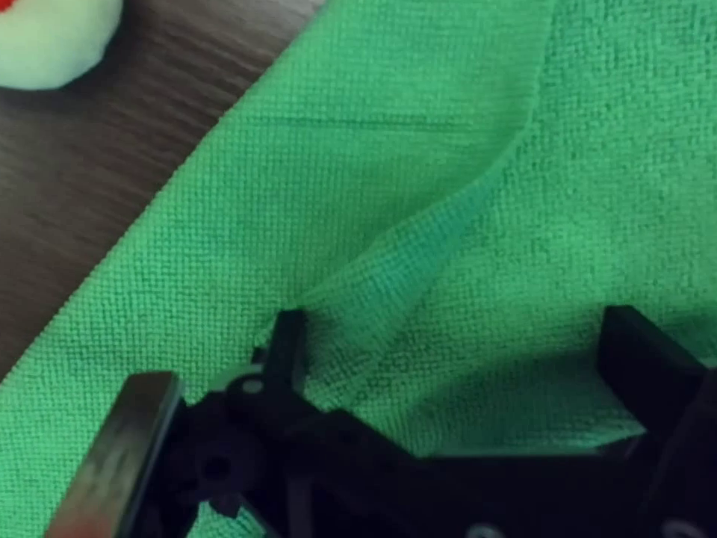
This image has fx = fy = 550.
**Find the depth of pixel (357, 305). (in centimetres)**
15.1 cm

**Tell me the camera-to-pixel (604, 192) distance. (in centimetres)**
15.2 cm

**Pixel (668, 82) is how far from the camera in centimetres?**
14.9 cm

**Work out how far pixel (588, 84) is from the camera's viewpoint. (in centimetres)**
15.0 cm

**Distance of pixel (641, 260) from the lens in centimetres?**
15.3 cm

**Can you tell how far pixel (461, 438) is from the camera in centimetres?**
15.8 cm

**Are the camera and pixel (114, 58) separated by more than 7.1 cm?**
Yes

